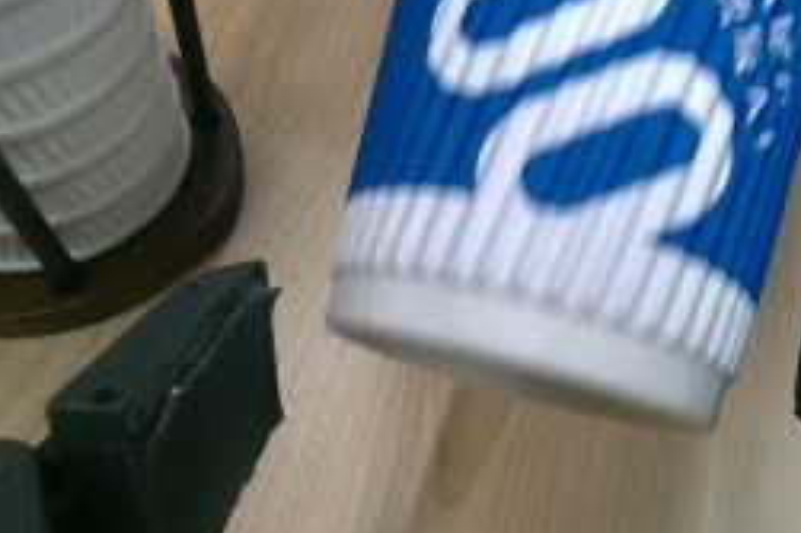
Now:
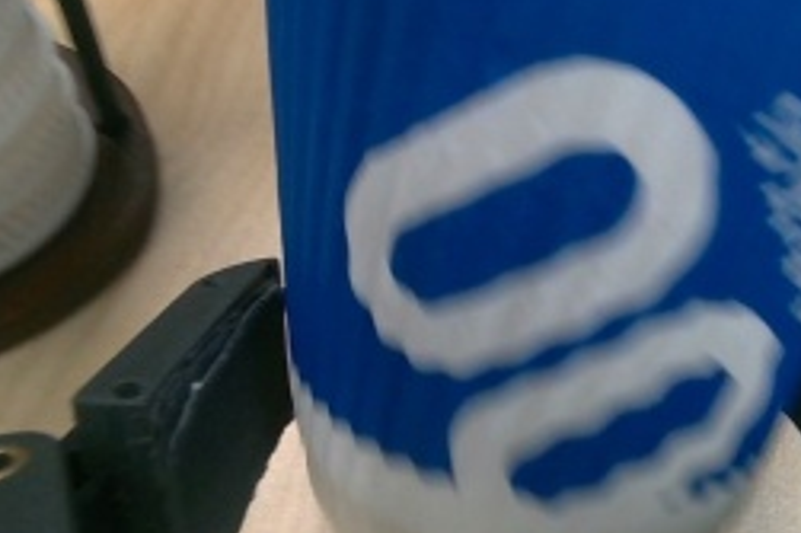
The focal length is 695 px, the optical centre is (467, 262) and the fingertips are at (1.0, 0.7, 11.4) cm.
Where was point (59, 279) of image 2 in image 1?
[164, 252]
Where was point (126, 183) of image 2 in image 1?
[218, 170]
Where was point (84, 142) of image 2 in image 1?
[184, 135]
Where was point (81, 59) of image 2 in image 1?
[185, 63]
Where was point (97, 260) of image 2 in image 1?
[196, 237]
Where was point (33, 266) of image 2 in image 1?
[143, 240]
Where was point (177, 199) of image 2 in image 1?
[259, 186]
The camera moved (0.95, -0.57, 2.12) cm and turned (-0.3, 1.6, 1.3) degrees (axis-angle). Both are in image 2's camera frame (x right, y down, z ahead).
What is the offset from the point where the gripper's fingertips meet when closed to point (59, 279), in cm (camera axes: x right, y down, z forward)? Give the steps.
In image 1: (164, 252)
Lens distortion: small
Corrected for the turn = (164, 252) rotated by (0.3, -1.6, -1.3) degrees = (140, 255)
Parallax in x = 140 − 59 = 81 px
Pixels from centre = 140 − 467 = -327 px
Depth = (focal length × move right − pixels from centre × move ahead) ÷ parallax = (695 × 0.95 − (-327) × 2.12) ÷ 81 = (660.25 − (-693.24)) ÷ 81 = 1353.49 ÷ 81 = 16.7 cm
Right of the camera = (x − centre x) × depth ÷ focal length = (59 − 467) × 16.7 ÷ 695 = -9.8 cm
Down from the camera = (y − centre y) × depth ÷ focal length = (279 − 262) × 16.7 ÷ 695 = 0.4 cm
From the fingertips = (right, down, depth) − fingertips = (-9.8, 0.4, 16.7) − (1.0, 0.7, 11.4) = (-10.8, -0.3, 5.3) cm
Between the fingers? no
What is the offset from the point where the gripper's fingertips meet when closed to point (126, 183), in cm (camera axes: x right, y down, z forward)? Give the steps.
In image 1: (218, 170)
Lens distortion: small
Corrected for the turn = (218, 170) rotated by (0.3, -1.6, -1.3) degrees = (194, 171)
Parallax in x = 194 − 126 = 68 px
Pixels from centre = 194 − 467 = -273 px
Depth = (focal length × move right − pixels from centre × move ahead) ÷ parallax = (695 × 0.95 − (-273) × 2.12) ÷ 68 = (660.25 − (-578.76)) ÷ 68 = 1239.01 ÷ 68 = 18.2 cm
Right of the camera = (x − centre x) × depth ÷ focal length = (126 − 467) × 18.2 ÷ 695 = -8.9 cm
Down from the camera = (y − centre y) × depth ÷ focal length = (183 − 262) × 18.2 ÷ 695 = -2.1 cm
From the fingertips = (right, down, depth) − fingertips = (-8.9, -2.1, 18.2) − (1.0, 0.7, 11.4) = (-9.9, -2.8, 6.8) cm
Between the fingers? no
